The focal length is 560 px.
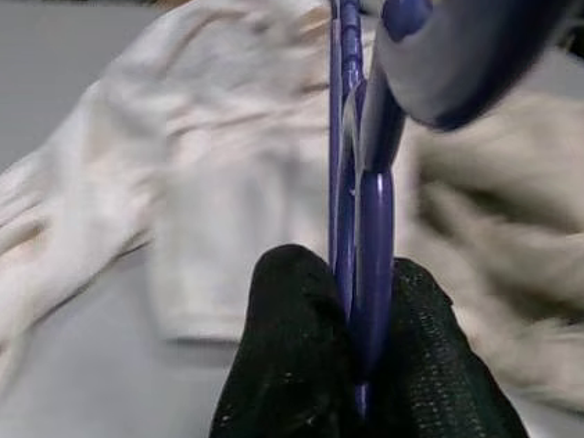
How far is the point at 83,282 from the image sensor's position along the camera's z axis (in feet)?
0.912

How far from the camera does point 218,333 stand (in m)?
0.251

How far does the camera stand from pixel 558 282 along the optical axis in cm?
25.2

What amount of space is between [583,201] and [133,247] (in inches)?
9.04

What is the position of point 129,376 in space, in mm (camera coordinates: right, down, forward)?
(-69, 67, 239)

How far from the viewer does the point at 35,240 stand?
11.26 inches

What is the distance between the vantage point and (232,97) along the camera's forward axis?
359 mm

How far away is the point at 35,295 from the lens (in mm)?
259

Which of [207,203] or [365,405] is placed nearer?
[365,405]

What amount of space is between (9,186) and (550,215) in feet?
0.990

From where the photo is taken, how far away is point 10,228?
11.61 inches

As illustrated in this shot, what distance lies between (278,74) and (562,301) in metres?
0.218

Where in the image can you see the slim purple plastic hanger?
(358,173)

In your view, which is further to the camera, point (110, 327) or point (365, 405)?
point (110, 327)

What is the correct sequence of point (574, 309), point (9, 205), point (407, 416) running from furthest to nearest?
point (9, 205), point (574, 309), point (407, 416)

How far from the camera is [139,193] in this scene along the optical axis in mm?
321

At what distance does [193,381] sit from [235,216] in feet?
0.269

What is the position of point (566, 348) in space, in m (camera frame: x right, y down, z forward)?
(0.122, 0.058, 0.246)
